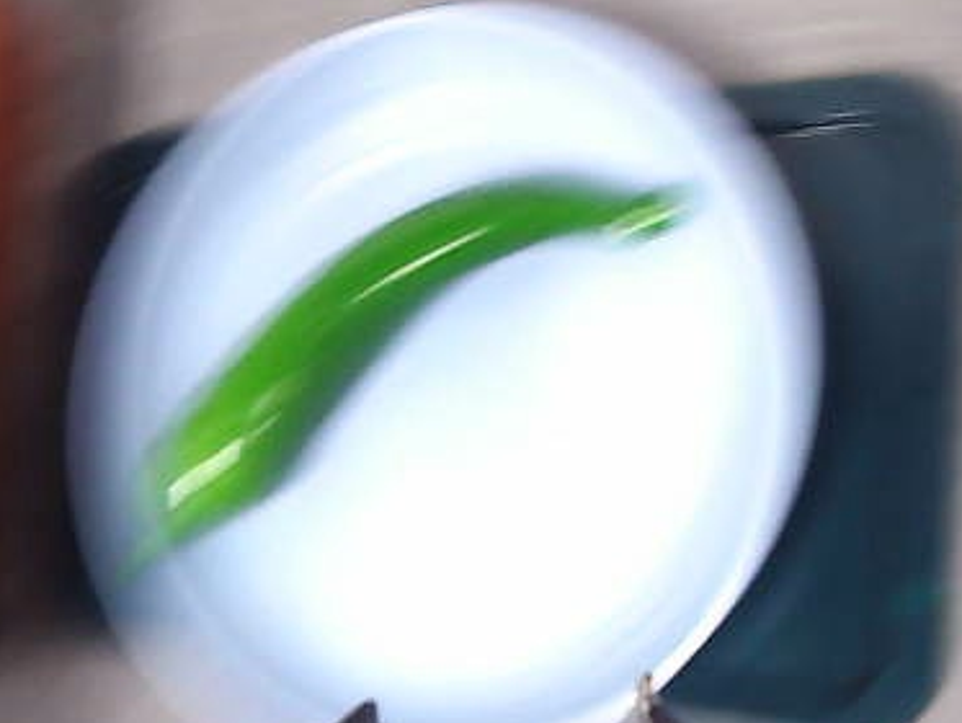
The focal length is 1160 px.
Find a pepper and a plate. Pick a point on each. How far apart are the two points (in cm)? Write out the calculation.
Pepper: at (238, 440), depth ≈ 31.4 cm
Plate: at (548, 491), depth ≈ 30.3 cm
Offset across the image ≈ 8.4 cm
Depth offset = 31.4 − 30.3 = 1.1 cm
Straight-line distance = √(offset across the image² + depth offset²) = √(8.4² + 1.1²) = 8.5 cm
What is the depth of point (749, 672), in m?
0.283
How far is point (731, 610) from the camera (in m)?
0.286
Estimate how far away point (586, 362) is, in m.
0.301
